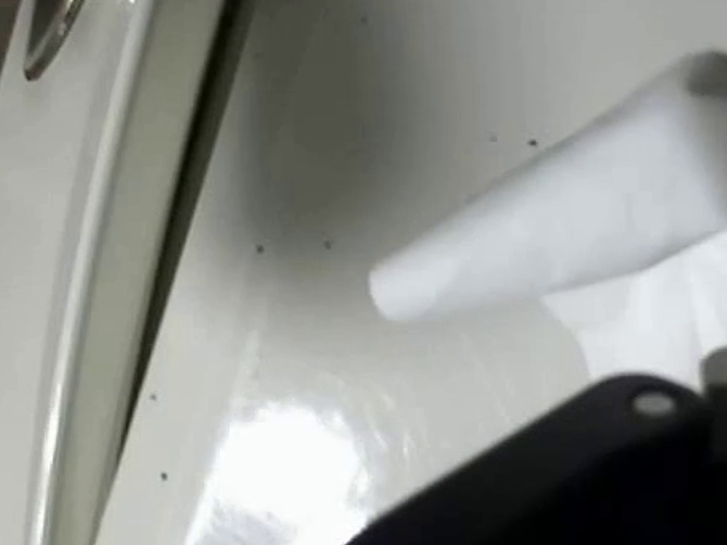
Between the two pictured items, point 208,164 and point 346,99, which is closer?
point 346,99

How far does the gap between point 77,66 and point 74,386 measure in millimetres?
85

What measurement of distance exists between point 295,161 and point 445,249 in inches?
2.99

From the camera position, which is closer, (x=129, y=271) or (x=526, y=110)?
(x=526, y=110)

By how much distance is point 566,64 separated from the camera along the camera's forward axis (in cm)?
21.1

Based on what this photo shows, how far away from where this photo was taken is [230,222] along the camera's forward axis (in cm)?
25.0

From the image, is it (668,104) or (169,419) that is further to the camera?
(169,419)

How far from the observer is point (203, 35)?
0.28 m

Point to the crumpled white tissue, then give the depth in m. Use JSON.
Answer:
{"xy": [613, 198], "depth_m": 0.152}

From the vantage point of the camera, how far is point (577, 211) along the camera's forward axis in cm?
15.6

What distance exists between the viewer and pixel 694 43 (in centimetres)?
19.8

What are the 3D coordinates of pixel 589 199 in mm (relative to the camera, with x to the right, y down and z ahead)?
(30, -10, 154)

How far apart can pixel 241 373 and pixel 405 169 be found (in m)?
0.06

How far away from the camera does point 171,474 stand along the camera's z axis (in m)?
0.26

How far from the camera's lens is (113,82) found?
276mm

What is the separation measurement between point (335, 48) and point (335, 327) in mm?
55

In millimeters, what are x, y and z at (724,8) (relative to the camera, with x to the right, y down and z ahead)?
(62, -46, 195)

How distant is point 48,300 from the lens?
0.32m
